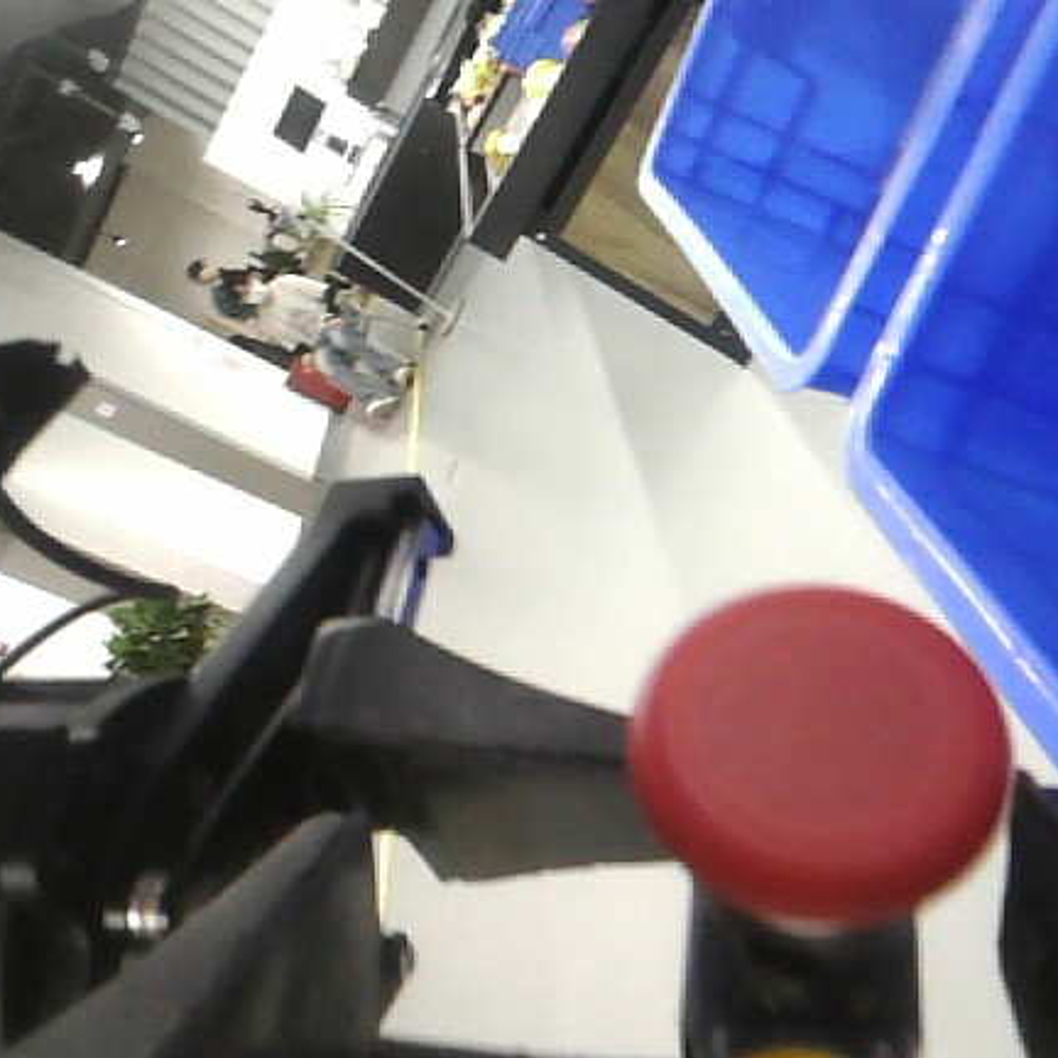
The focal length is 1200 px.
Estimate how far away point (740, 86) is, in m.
0.805
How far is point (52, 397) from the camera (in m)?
0.198
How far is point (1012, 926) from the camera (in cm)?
11.3
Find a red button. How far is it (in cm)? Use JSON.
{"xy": [824, 753], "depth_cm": 11.9}
